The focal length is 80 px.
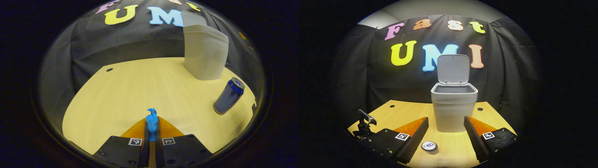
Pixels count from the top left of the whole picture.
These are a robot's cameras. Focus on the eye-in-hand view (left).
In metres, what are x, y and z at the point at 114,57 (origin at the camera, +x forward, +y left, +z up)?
(0.619, 0.333, 0.318)

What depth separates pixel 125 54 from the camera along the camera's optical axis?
609mm

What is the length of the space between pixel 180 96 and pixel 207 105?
0.102m

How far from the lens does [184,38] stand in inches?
18.79

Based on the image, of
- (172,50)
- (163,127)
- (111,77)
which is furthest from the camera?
(172,50)

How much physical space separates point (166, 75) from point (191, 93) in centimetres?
16.5

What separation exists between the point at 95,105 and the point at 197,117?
337mm

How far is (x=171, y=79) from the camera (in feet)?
1.037

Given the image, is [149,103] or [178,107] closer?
[178,107]

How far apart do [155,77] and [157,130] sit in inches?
10.94

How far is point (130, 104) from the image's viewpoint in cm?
22.1

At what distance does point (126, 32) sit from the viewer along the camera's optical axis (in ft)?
1.561

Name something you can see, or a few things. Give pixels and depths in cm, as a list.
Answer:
- light wood-grain desktop (130, 93): 26.4 cm

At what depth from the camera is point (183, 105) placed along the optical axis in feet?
0.641

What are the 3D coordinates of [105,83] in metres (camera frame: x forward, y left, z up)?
(0.344, 0.229, 0.014)

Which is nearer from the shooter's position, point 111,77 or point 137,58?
point 111,77

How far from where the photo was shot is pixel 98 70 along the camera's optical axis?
21.48 inches

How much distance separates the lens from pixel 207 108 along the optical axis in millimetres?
166
